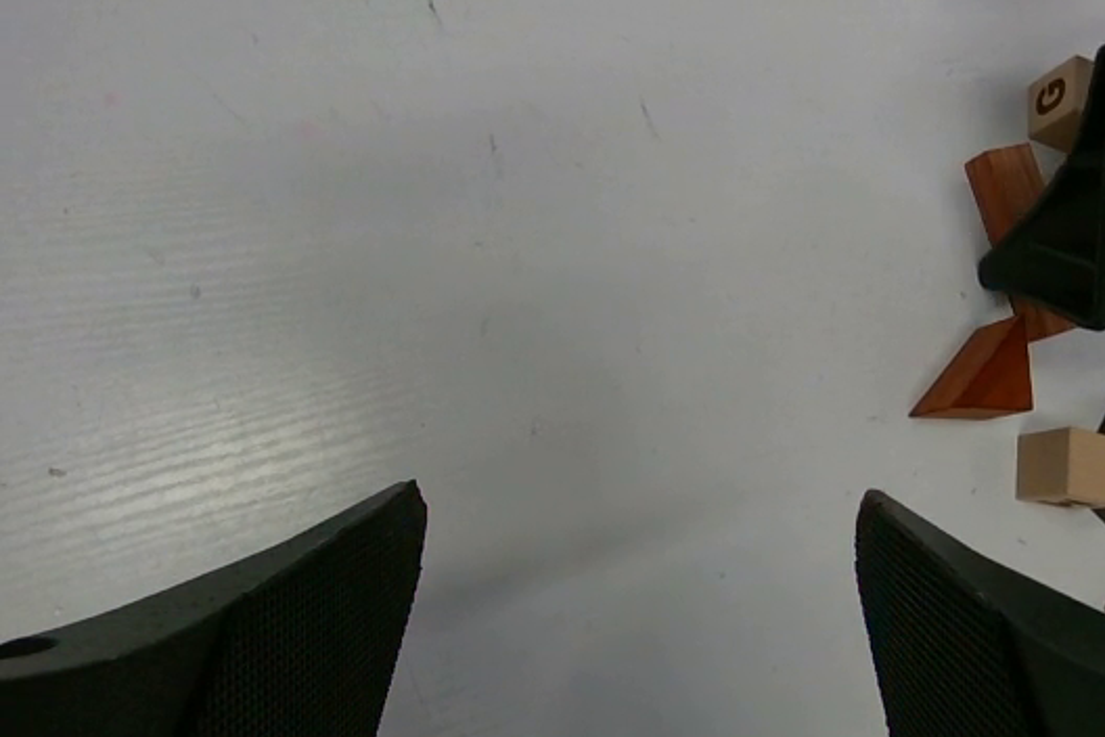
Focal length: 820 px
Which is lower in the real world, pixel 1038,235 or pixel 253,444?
Pixel 253,444.
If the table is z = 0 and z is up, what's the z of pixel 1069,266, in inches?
About 1.9 in.
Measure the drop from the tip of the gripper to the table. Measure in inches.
About 5.5 in.
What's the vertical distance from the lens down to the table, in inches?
About 11.1 in.
